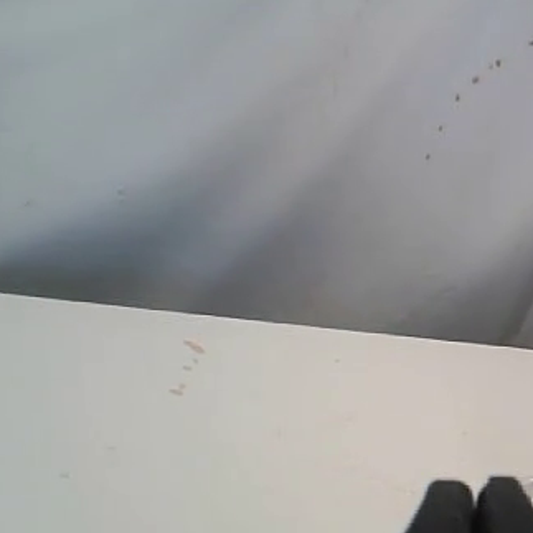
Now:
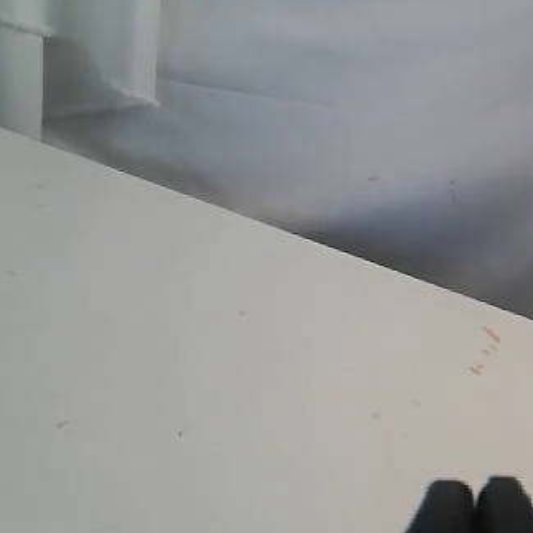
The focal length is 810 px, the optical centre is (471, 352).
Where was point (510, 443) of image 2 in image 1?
[223, 460]
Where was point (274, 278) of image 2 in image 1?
out of view
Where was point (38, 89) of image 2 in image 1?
out of view
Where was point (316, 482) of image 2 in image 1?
out of view
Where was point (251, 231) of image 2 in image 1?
out of view
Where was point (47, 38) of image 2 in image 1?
out of view
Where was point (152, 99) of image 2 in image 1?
out of view
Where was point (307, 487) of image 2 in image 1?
out of view
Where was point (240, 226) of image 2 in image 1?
out of view
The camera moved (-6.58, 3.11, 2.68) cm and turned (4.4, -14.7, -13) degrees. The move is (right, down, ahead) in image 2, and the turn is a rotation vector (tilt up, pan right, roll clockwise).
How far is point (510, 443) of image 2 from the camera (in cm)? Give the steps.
In image 1: (223, 460)
Lens distortion: small
With the camera's turn undone = (223, 460) rotated by (-4.4, 14.7, 13) degrees = (411, 484)
Disparity in x = 411 − 510 = -99 px
Pixels from centre = 411 − 471 = -60 px
Depth = (focal length × move right − pixels from centre × move ahead) ÷ disparity = (810 × (-6.58) − (-60) × 2.68) ÷ (-99) = (-5329.8 − (-160.8)) ÷ (-99) = -5169 ÷ (-99) = 52.2 cm
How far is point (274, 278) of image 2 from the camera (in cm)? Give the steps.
In image 1: out of view, so can't triangulate
Estimated depth ≈ 60.0 cm
